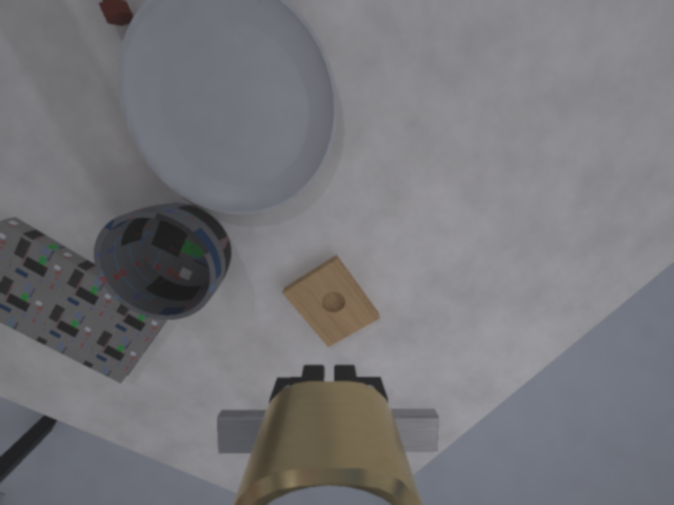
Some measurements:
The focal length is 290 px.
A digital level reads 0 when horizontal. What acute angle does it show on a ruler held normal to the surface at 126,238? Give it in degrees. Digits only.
4
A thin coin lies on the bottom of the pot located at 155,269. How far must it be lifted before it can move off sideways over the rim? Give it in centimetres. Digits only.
5.0
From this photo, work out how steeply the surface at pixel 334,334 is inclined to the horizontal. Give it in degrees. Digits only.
0
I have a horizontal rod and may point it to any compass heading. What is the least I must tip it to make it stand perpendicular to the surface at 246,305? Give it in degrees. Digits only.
90
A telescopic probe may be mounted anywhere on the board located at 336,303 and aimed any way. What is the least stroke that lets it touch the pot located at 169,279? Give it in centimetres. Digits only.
5.9
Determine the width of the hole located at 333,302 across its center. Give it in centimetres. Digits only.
2.5
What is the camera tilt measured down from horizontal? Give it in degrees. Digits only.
69
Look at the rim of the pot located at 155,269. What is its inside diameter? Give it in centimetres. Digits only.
9.2
